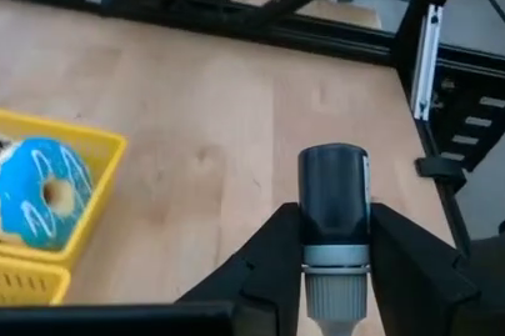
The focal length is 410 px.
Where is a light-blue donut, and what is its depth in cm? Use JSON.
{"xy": [39, 163], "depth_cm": 27.5}
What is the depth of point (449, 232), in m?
0.408
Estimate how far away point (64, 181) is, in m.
0.291
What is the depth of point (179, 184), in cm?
37.8
